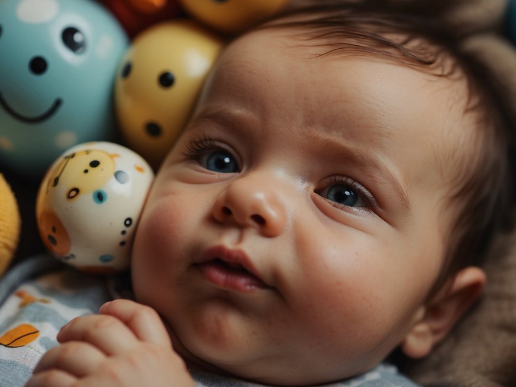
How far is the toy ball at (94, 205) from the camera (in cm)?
35.8
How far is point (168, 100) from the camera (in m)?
0.39
